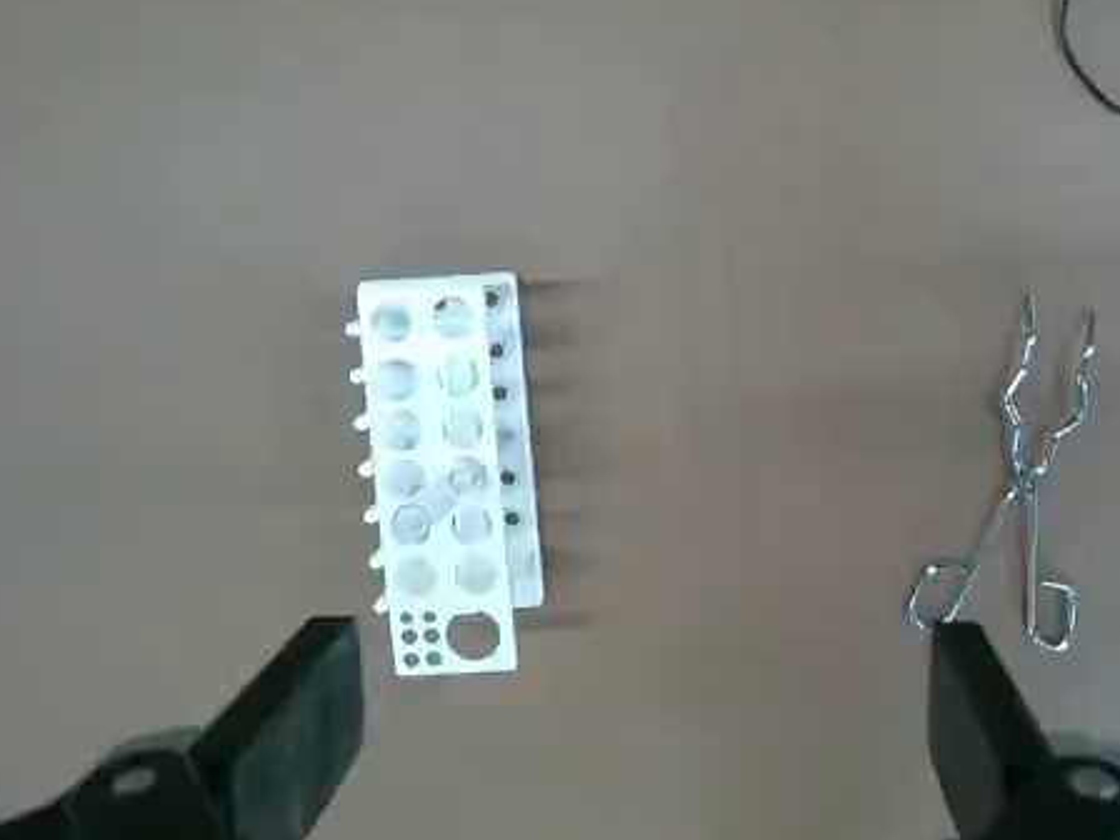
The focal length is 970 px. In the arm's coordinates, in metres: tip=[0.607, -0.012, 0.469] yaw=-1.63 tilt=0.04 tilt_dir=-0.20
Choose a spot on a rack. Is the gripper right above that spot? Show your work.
Rack: at (443, 473)
Going straight down, the gripper lands at: (700, 334)
Error right in the picture ≈ -0.140 m
Error up in the picture ≈ -0.066 m
Picture right, in the arm's axes = (cos(yaw), sin(yaw)) = (cos(-1.63), sin(-1.63)) = (-0.059, -0.998)
Picture up, in the arm's axes = (-sin(yaw), cos(yaw)) = (0.998, -0.059)
Move = error right × picture right + error up × picture up = -0.140 × (-0.059, -0.998) + (-0.066) × (0.998, -0.059) = (-0.058, 0.144) m
Target = tip + move = (0.607, -0.012) + (-0.058, 0.144) = (0.549, 0.132) m
Length of the move = √((-0.058)² + 0.144²) = 0.155 m
Lined up (within 0.02 m)? 0.155 ≥ 0.02, so no
